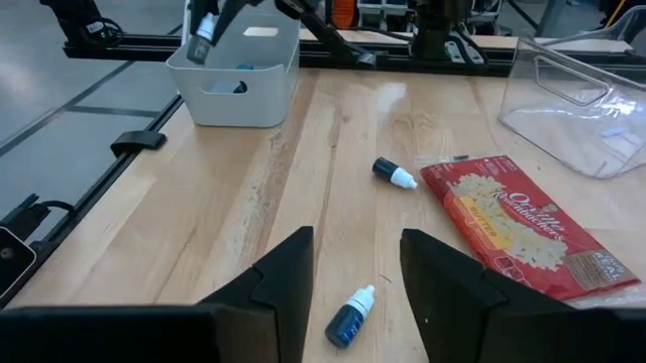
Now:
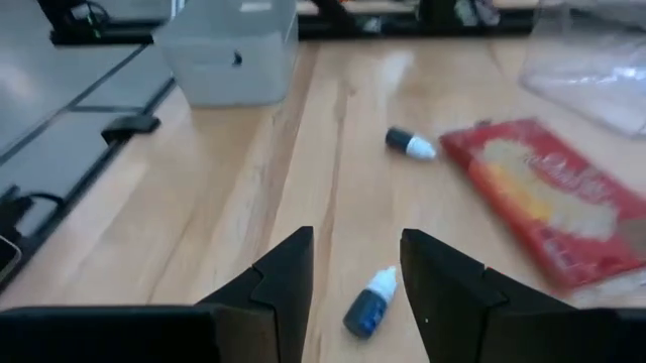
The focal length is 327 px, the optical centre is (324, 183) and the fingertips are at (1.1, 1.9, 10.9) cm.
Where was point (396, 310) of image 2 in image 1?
[372, 323]
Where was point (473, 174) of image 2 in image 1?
[448, 206]
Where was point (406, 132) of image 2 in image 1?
[391, 163]
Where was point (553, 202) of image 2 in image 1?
[515, 234]
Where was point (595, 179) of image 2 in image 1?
[552, 216]
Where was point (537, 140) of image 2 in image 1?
[506, 177]
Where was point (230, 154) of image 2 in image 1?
[231, 173]
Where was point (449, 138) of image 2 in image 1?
[430, 170]
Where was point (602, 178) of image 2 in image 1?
[558, 216]
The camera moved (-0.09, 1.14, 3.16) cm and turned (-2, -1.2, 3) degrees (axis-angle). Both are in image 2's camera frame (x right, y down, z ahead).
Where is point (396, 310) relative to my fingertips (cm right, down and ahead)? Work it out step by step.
Same point in image 1: (372, 323)
Lens distortion: small
Corrected for the turn = (372, 323) rotated by (2, 1.2, -3) degrees = (385, 307)
Parallax in x = 385 - 396 = -11 px
Pixels from centre = 385 - 324 = 61 px
Depth = (focal length × move right - pixels from centre × move ahead) / parallax = (327 × (-0.09) - 61 × 3.16) / (-11) = (-29.43 - 192.76) / (-11) = -222.19 / (-11) = 20.2 cm
Right of the camera = (x - centre x) × depth / focal length = (396 - 324) × 20.2 / 327 = 4.4 cm
Down from the camera = (y - centre y) × depth / focal length = (310 - 183) × 20.2 / 327 = 7.8 cm
From the fingertips = (right, down, depth) - fingertips = (4.4, 7.8, 20.2) - (1.1, 1.9, 10.9) = (3.3, 5.9, 9.3) cm
Would closing now pinch that exact spot? no
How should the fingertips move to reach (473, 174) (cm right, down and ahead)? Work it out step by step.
Same point in image 1: (448, 206)
Lens distortion: small
Corrected for the turn = (448, 206) rotated by (2, 1.2, -3) degrees = (456, 188)
Parallax in x = 456 - 473 = -17 px
Pixels from centre = 456 - 324 = 132 px
Depth = (focal length × move right - pixels from centre × move ahead) / parallax = (327 × (-0.09) - 132 × 3.16) / (-17) = (-29.43 - 417.12) / (-17) = -446.55 / (-17) = 26.3 cm
Right of the camera ≈ 12.1 cm
Down from the camera ≈ -0.7 cm
From the fingertips = (right, down, depth) - fingertips = (12.1, -0.7, 26.3) - (1.1, 1.9, 10.9) = (11.0, -2.6, 15.4) cm
Would closing now pinch that exact spot? no
